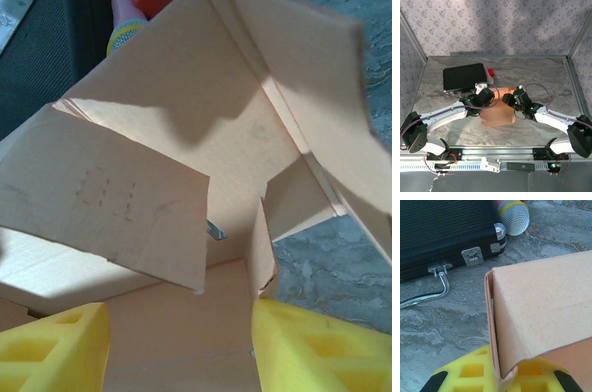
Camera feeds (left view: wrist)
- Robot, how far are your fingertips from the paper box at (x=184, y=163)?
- ~4.6 centimeters
